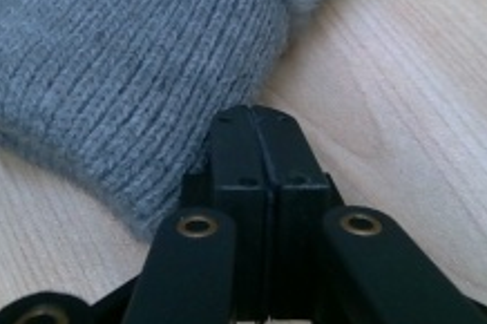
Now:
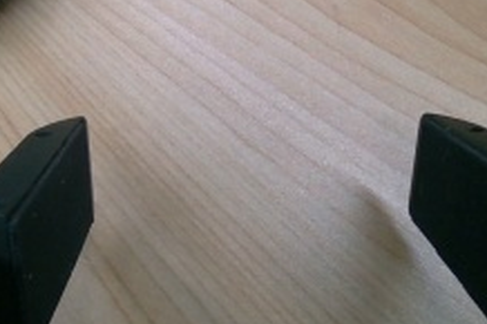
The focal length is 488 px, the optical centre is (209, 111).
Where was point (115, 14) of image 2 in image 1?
out of view
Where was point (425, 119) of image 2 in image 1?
on the gripper
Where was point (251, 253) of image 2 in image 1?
out of view
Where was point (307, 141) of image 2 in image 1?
out of view
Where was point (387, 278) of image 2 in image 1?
out of view
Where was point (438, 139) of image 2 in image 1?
on the gripper
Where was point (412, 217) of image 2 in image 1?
out of view
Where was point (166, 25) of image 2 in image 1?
out of view
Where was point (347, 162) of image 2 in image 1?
out of view
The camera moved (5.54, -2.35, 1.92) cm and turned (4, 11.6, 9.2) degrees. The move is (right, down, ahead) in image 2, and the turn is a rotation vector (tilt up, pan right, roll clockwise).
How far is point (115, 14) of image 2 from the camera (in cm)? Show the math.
Match in image 1: out of view, so can't triangulate
Estimated depth ≈ 13.9 cm
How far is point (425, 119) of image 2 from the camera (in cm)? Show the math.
Match in image 1: it moves with the camera, so can't triangulate
Estimated depth ≈ 8.9 cm
